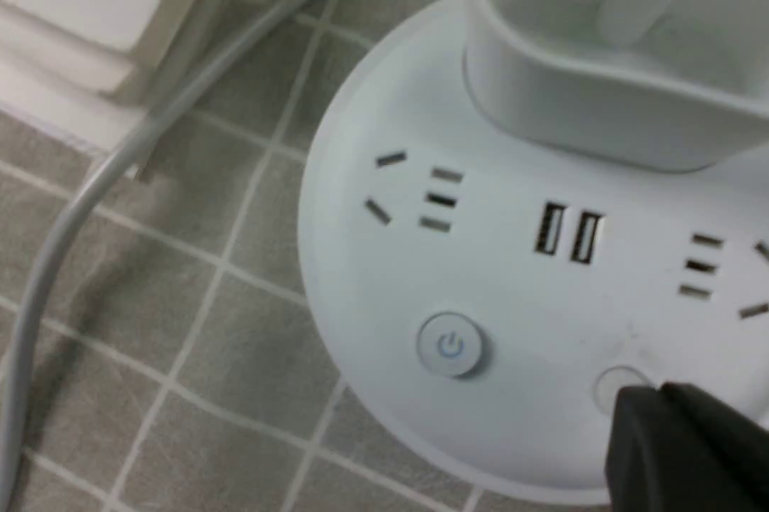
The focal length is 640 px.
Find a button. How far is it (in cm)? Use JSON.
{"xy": [448, 335], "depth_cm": 15.3}
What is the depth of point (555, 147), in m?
0.155
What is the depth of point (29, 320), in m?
0.184
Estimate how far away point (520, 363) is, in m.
0.154
